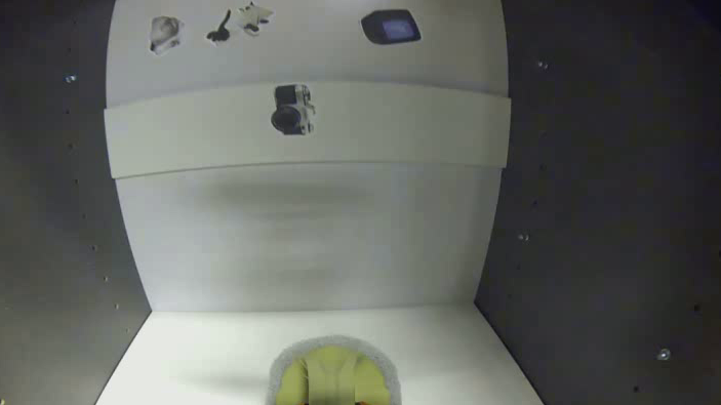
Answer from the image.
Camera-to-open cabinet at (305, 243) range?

Approximately 27.9 centimetres.

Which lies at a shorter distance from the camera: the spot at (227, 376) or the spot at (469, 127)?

The spot at (227, 376).

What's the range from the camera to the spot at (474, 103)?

26.3 centimetres, roughly.

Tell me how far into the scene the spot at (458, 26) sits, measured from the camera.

That's 24.4 centimetres.

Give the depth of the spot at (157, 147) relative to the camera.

Roughly 23.6 centimetres from the viewpoint.

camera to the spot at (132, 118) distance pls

Somewhere near 22.5 centimetres.

